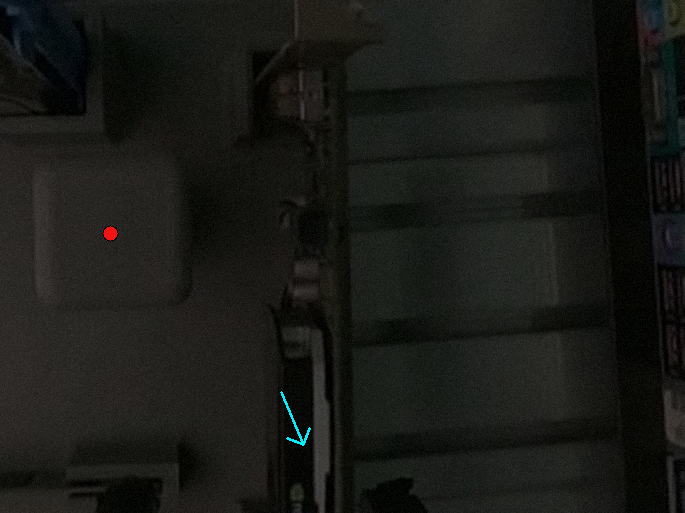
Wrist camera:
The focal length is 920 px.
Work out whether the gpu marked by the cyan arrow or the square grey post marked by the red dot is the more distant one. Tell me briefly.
The gpu, by depth.
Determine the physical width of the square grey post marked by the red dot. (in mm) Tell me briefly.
Around 29 millimetres, I'd say.
